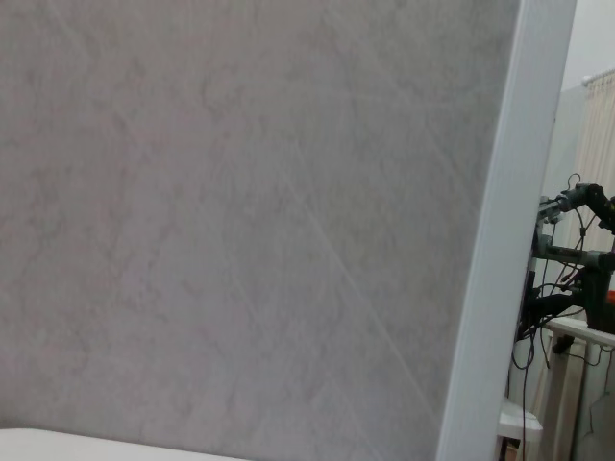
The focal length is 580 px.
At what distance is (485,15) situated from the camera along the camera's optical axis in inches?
25.18

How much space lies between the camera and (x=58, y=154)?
586mm

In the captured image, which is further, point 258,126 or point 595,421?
point 595,421

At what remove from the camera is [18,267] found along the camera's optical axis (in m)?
0.580

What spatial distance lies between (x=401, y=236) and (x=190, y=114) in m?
0.255

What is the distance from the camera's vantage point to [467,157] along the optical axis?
2.078 ft

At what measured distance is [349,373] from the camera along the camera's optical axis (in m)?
0.619

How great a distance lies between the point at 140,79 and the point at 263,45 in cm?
13.1

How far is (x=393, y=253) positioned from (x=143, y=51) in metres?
0.333

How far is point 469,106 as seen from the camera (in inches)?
24.99

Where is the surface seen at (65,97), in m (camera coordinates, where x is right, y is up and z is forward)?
(-0.249, 0.135, 0.589)

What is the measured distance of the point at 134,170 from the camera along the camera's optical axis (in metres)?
0.594

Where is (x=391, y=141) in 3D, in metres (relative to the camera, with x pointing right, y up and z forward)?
(0.083, 0.097, 0.624)

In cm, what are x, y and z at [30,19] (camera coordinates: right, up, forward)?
(-28.4, 21.3, 58.8)

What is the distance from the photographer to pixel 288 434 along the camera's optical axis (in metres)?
0.615

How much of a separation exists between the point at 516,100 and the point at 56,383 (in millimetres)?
562

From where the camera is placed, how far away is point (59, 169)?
58.6cm

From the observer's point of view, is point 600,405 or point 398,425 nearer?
point 398,425

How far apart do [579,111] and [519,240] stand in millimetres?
2302

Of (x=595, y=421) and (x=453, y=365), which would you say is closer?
(x=453, y=365)

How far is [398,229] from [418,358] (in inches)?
5.57
